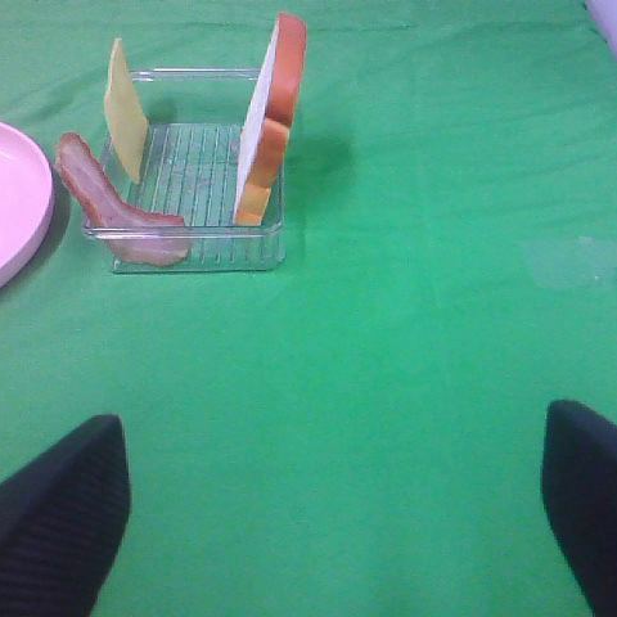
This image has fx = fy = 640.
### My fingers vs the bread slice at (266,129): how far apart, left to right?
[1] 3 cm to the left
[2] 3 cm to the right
1

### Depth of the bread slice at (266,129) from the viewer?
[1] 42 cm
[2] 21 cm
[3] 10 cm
1

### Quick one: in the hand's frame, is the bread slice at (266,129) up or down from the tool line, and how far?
2 cm up.

